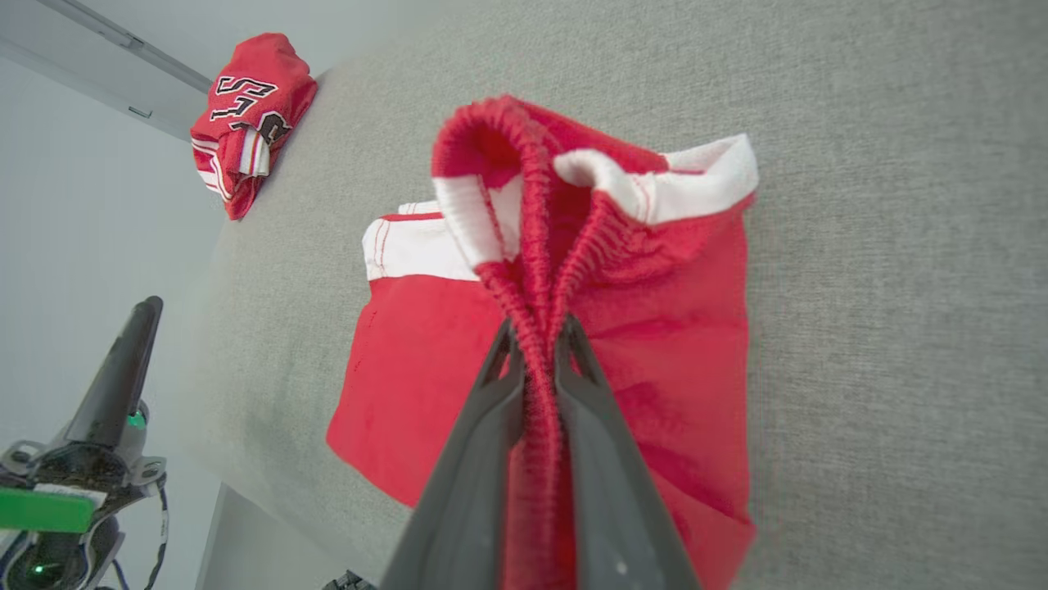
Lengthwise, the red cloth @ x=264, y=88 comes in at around 20.4 centimetres.
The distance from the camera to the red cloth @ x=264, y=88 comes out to 44.1 centimetres.
